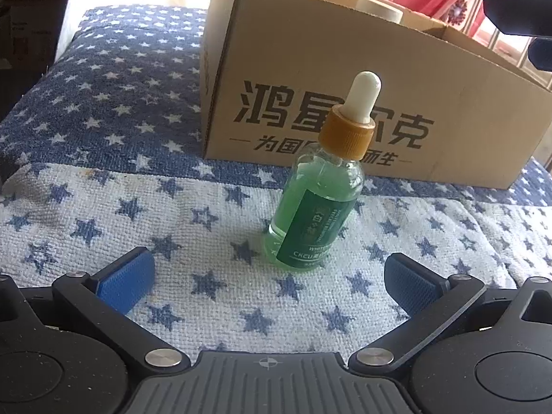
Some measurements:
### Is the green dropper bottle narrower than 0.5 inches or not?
No.

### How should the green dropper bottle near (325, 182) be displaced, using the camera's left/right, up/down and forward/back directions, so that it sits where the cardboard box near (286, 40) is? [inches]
0.5 inches to the left, then 2.8 inches up, then 1.5 inches forward.

